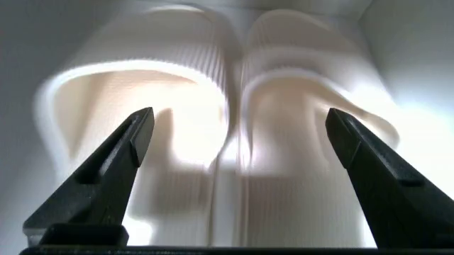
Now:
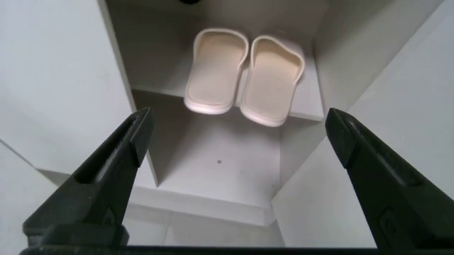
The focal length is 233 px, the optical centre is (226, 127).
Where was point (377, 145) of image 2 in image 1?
on the gripper
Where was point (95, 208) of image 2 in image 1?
on the gripper
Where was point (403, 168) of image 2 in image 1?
on the gripper
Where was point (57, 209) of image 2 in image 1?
on the gripper
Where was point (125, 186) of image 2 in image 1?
on the gripper
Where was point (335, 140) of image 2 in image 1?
on the gripper
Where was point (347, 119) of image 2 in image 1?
on the gripper
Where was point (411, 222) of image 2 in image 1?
on the gripper
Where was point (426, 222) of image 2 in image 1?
on the gripper
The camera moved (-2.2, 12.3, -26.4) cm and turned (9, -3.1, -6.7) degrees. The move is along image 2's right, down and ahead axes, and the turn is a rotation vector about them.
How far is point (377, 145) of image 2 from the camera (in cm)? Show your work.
Same point in image 1: it moves with the camera, so can't triangulate
Depth by eye: about 9.0 cm
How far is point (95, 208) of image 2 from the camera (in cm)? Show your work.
Same point in image 1: it moves with the camera, so can't triangulate
Depth by eye: about 7.0 cm
